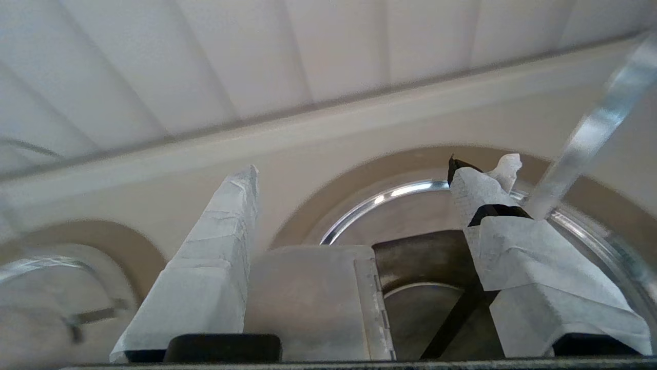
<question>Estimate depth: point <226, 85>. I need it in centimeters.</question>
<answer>approximately 30.9 centimeters</answer>
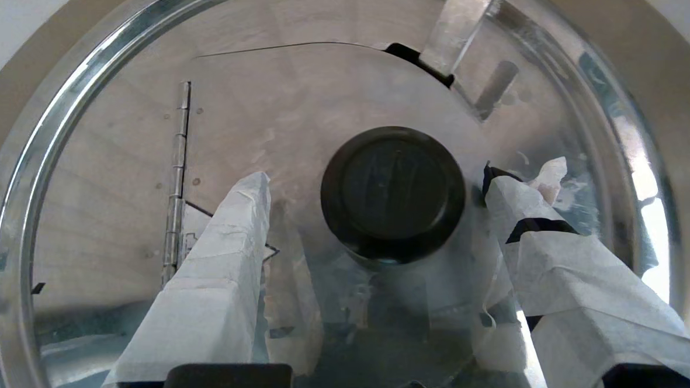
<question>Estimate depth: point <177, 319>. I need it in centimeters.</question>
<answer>approximately 7.3 centimeters</answer>
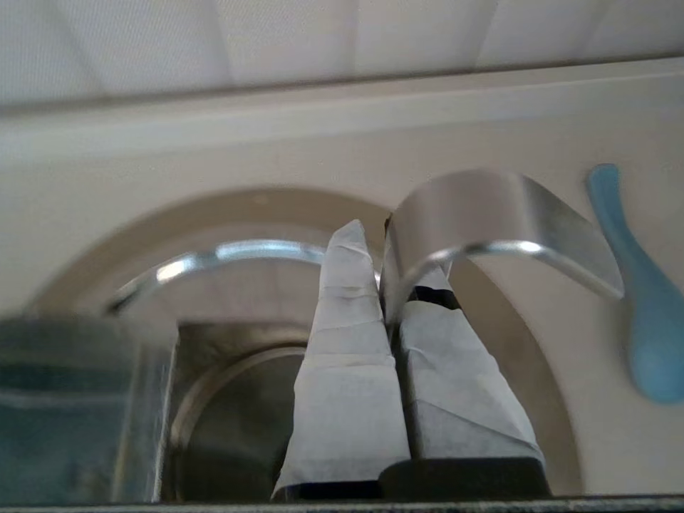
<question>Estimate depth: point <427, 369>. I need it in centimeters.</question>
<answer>approximately 7.9 centimeters</answer>
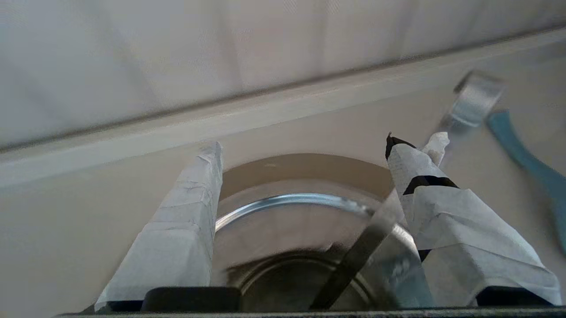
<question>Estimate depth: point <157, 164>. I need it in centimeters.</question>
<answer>approximately 27.1 centimeters</answer>
